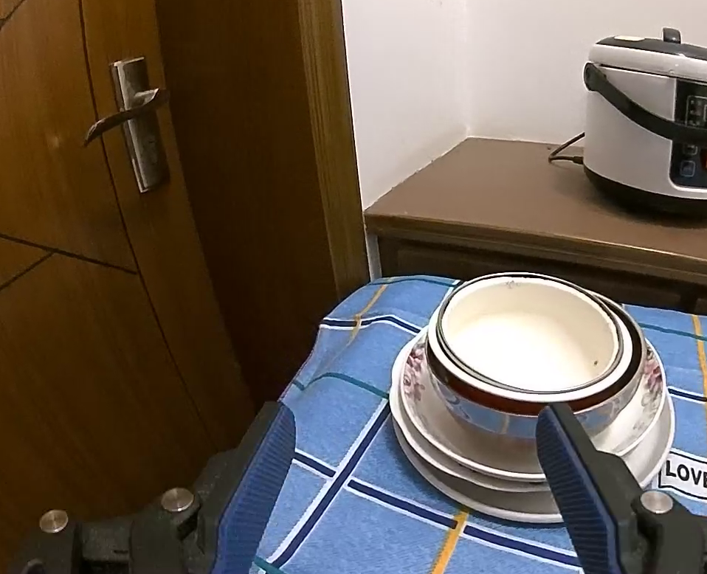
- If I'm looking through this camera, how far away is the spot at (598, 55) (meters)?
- 0.406 m, roughly.
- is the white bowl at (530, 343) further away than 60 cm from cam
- No
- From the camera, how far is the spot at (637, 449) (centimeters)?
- About 24.0 cm from the camera.
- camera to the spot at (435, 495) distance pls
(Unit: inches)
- Close to 9.8 in.
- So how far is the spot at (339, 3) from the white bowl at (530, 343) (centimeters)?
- They're about 36.3 cm apart.
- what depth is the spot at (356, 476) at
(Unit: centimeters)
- That's 27.0 cm.
